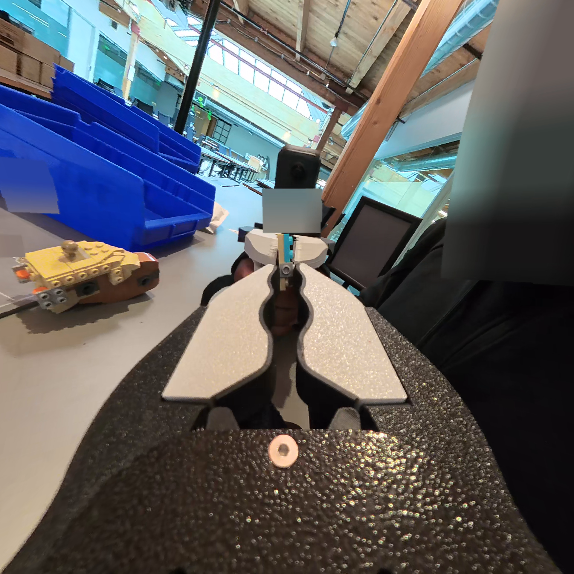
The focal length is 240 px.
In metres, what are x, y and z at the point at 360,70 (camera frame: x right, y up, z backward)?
(1.259, 3.695, -4.114)

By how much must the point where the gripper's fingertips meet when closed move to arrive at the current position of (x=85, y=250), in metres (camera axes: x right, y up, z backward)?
(-0.163, 0.019, -0.052)

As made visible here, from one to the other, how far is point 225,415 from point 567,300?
227mm

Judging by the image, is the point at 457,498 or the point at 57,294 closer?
the point at 457,498

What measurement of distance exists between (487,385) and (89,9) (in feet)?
25.673

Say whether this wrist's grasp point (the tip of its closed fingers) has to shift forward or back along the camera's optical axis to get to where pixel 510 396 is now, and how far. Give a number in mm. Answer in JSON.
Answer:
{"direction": "forward", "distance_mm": 19}

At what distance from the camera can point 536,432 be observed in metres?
0.144

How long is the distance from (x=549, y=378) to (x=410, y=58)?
6.227ft

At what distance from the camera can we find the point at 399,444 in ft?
0.166

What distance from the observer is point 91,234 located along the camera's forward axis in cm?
30.4

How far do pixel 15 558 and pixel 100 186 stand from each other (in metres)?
0.327

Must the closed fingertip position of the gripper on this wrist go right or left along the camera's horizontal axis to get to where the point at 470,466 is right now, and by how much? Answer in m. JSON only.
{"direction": "right", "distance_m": 0.039}

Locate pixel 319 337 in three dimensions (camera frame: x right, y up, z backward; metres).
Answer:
(0.011, -0.017, -0.081)

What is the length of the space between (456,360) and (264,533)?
21.4 cm

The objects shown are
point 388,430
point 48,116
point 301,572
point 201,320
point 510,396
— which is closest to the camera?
point 301,572

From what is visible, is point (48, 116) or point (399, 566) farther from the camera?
point (48, 116)

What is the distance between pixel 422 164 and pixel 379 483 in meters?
5.106

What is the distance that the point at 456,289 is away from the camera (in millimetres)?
231

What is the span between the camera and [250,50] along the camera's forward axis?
4.698 m

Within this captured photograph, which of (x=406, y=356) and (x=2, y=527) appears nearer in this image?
(x=406, y=356)

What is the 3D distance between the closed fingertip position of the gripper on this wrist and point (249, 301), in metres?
0.051

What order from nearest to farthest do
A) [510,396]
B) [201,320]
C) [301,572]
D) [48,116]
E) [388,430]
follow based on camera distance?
[301,572] → [388,430] → [201,320] → [510,396] → [48,116]

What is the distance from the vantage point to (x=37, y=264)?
17.3 cm

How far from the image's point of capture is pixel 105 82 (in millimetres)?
4681

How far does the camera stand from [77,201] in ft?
0.940

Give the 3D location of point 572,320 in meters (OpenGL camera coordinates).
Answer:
(0.182, -0.021, -0.153)

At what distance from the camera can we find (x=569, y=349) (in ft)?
0.488
